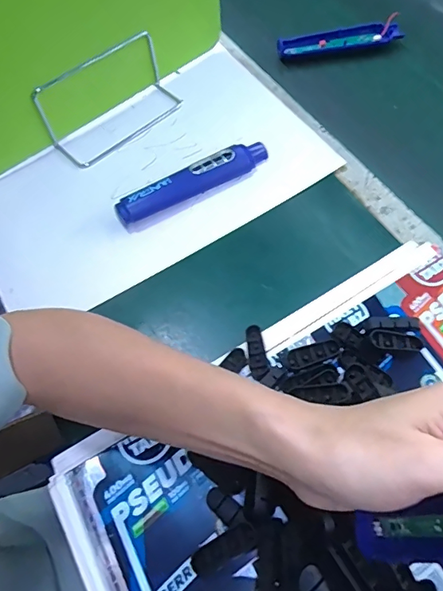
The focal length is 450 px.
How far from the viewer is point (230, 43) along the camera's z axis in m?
0.568

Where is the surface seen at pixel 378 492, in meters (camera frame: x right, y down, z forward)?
(0.071, 0.087, 0.206)

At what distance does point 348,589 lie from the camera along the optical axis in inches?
11.70

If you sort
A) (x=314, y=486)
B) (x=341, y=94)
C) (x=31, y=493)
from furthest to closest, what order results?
(x=341, y=94), (x=31, y=493), (x=314, y=486)

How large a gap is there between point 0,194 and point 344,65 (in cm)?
47.1

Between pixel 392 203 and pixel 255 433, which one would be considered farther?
pixel 392 203

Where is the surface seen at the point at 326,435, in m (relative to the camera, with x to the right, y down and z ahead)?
(0.052, 0.068, 0.224)

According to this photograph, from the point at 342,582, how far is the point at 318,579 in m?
0.018

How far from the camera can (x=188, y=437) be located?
0.930 feet

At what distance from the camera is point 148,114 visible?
52.8cm

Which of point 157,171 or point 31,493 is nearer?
point 157,171

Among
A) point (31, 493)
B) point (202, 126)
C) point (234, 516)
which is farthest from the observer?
point (31, 493)

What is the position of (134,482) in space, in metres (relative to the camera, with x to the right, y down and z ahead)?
(-0.061, 0.134, 0.349)

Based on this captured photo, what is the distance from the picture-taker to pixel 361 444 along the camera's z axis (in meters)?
0.213

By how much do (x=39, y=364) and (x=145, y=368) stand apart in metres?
0.076

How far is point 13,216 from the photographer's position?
46.8 centimetres

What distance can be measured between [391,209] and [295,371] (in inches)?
8.34

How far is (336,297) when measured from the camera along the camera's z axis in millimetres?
414

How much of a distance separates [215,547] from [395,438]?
17.2cm

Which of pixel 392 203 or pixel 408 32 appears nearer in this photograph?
pixel 392 203

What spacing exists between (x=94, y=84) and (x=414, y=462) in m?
0.477

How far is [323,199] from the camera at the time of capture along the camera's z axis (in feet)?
1.542

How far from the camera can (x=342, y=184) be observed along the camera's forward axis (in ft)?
1.560
